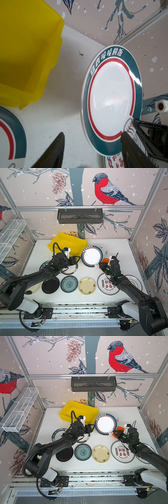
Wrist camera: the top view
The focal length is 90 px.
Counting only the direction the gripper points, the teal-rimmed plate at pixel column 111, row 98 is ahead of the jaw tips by 10.3 cm.
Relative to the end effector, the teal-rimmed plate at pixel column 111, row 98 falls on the right.
